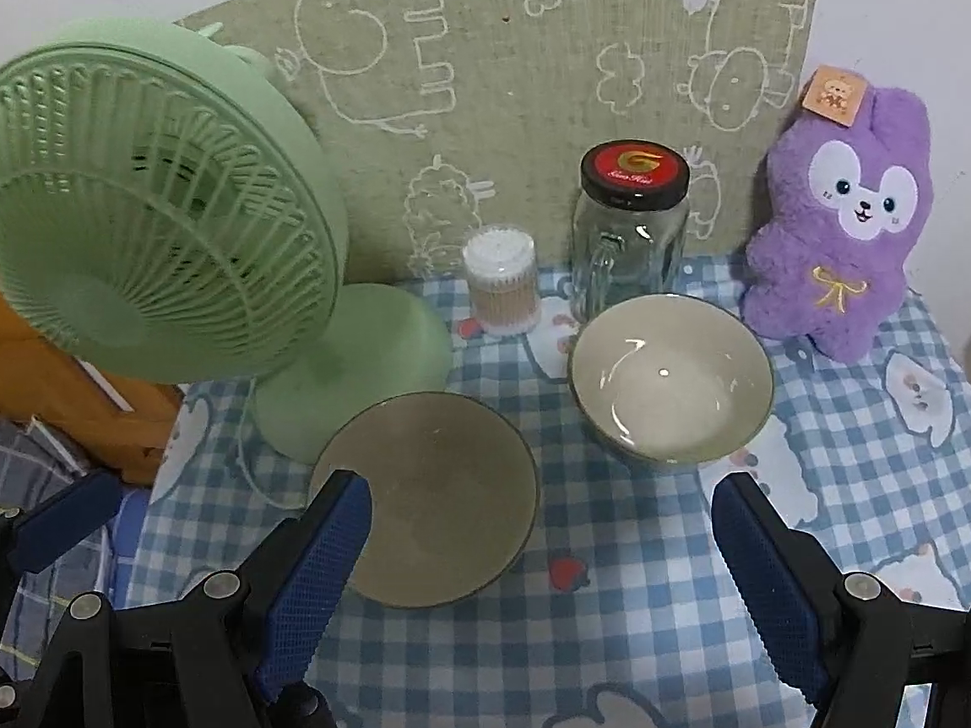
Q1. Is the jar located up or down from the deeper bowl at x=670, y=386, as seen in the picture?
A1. up

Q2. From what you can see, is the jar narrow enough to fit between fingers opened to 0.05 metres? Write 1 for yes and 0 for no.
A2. 0

